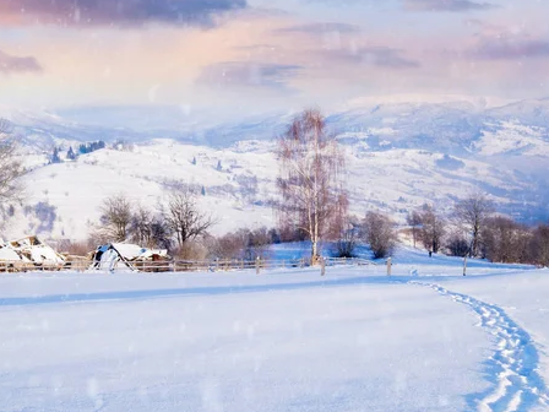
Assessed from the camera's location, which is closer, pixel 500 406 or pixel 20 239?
pixel 500 406

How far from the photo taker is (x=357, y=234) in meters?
68.6

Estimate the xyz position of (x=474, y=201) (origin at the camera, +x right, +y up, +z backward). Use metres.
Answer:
(26.45, 0.57, -78.57)

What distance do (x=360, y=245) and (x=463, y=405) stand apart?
209 feet

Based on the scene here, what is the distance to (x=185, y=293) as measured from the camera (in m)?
22.2

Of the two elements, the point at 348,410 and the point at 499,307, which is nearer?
the point at 348,410

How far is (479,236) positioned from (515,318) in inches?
2690

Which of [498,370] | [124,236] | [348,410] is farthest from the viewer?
[124,236]

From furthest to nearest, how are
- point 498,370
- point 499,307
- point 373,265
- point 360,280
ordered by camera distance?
point 373,265
point 360,280
point 499,307
point 498,370

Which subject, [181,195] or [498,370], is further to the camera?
[181,195]

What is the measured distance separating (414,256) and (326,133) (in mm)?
35302

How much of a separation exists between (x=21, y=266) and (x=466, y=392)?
1446 inches

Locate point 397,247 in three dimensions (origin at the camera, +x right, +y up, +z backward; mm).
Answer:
(15538, -5175, -75149)

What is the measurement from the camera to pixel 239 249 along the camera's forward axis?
229 feet

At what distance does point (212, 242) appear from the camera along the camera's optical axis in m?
71.4

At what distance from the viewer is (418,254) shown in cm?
7334

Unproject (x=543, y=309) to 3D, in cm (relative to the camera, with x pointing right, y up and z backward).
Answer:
(674, -259, -1494)

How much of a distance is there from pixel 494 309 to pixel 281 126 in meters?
25.3

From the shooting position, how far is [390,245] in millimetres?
70461

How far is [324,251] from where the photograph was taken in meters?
60.3

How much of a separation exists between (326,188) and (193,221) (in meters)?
26.6

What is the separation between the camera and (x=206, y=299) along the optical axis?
18.5 meters

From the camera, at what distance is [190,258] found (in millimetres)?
53849
